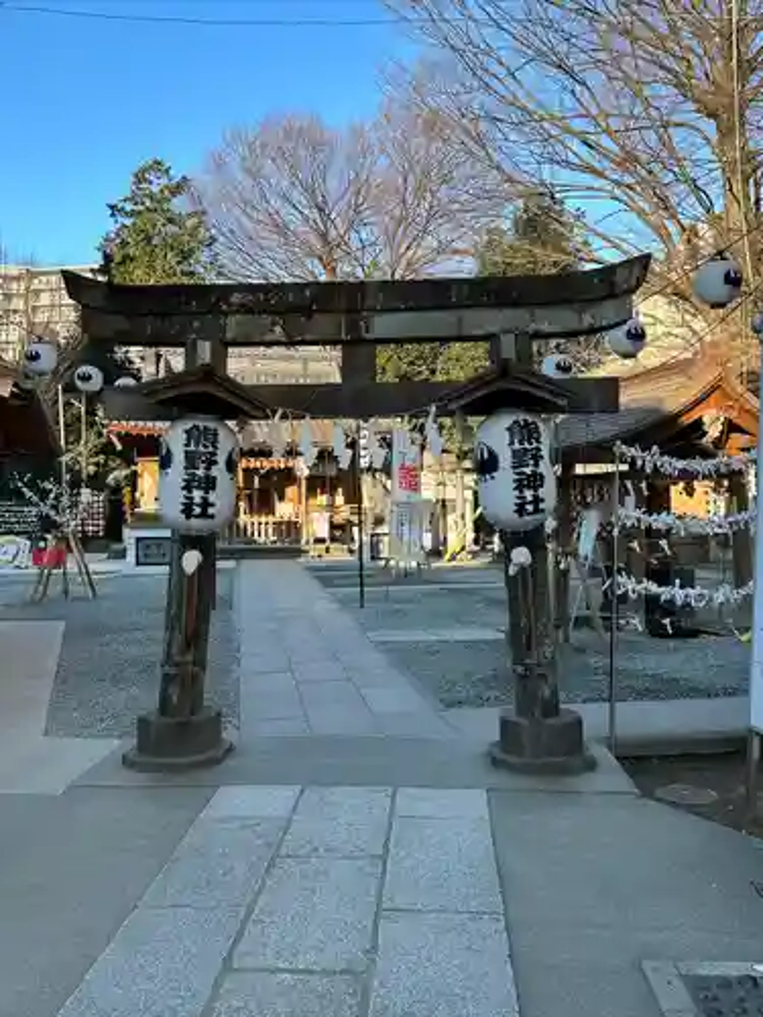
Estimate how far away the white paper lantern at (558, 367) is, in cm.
1038.3
